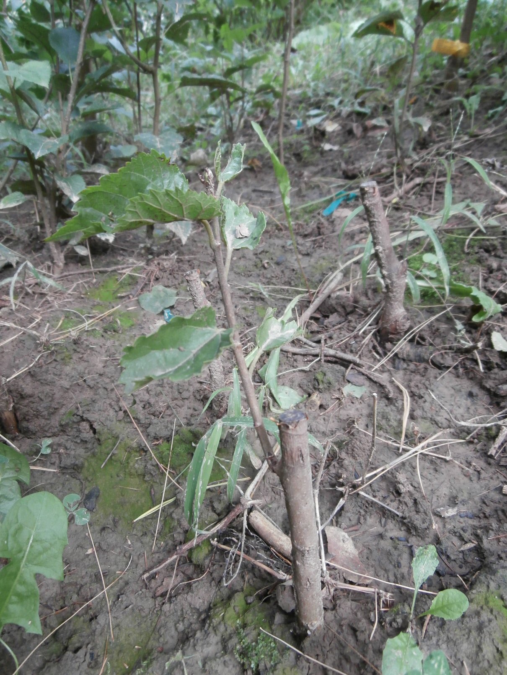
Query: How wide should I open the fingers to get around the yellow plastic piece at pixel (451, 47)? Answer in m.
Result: Looks like 0.027 m.
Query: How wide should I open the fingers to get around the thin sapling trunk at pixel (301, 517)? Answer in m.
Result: Looks like 0.015 m.
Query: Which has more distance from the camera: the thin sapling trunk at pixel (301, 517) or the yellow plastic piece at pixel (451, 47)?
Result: That would be the yellow plastic piece.
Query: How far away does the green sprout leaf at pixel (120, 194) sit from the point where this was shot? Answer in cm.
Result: Somewhere near 25.8 cm.
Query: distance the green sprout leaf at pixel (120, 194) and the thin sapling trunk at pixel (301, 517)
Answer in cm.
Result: roughly 20.5 cm
